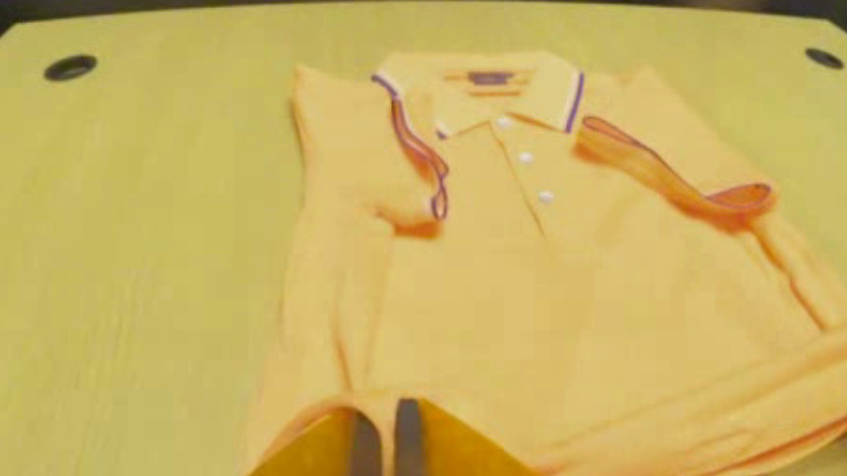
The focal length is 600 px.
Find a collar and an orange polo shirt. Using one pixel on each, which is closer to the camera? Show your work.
Collar: at (437, 83), depth: about 50.6 cm
Orange polo shirt: at (556, 277), depth: about 32.4 cm
Depths: 32.4 < 50.6
Answer: orange polo shirt
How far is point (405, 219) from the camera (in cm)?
36.3
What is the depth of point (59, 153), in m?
0.434
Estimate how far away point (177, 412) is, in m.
0.249
